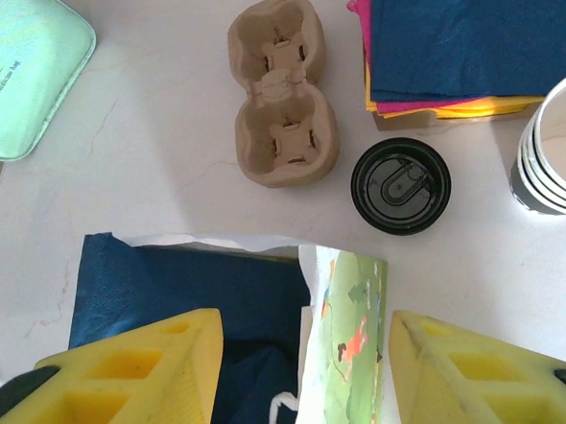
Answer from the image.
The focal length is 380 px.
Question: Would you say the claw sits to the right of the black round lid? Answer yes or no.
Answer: no

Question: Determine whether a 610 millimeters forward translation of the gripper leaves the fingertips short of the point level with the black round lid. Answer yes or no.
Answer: no

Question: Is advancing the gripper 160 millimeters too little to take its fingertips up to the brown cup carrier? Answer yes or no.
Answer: yes

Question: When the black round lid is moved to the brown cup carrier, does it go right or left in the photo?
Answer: left

